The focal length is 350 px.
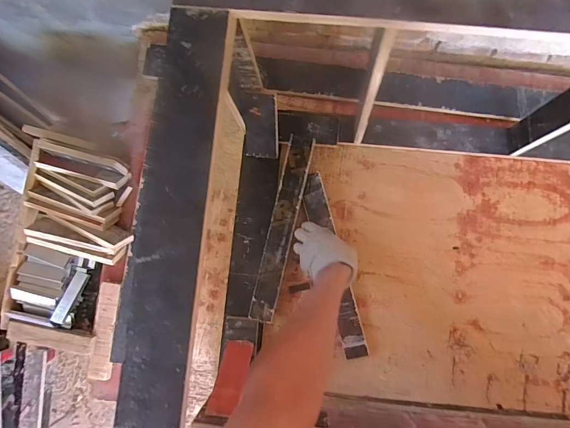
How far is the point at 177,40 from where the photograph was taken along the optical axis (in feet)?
1.16

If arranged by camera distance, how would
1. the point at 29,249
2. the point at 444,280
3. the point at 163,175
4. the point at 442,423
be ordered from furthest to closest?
the point at 29,249, the point at 444,280, the point at 442,423, the point at 163,175

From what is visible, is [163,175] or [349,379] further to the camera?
[349,379]

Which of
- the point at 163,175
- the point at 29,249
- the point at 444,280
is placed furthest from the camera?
the point at 29,249

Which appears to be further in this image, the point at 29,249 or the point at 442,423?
the point at 29,249

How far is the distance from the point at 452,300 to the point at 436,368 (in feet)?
0.46

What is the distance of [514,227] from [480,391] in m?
0.34

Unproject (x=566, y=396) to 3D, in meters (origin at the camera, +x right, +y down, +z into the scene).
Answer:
(0.556, 0.360, 0.652)

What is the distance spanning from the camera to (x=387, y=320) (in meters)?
0.69

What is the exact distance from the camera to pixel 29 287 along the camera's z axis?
781mm

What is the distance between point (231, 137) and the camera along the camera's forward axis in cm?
76.4

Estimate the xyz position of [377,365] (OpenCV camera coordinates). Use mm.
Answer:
(187, 302, 686)

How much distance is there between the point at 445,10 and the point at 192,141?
11.02 inches

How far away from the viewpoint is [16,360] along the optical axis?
1.35m

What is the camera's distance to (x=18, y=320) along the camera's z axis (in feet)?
2.50

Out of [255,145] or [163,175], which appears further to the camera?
[255,145]

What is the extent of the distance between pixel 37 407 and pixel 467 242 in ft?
5.25

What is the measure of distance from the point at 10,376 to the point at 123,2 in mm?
1361

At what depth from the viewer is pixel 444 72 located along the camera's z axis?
76.0 centimetres

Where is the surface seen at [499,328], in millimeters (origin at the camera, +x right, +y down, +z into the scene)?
(434, 231, 676)

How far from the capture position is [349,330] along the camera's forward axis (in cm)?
67.4

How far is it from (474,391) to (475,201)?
381 millimetres

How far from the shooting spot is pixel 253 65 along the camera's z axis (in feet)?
1.80
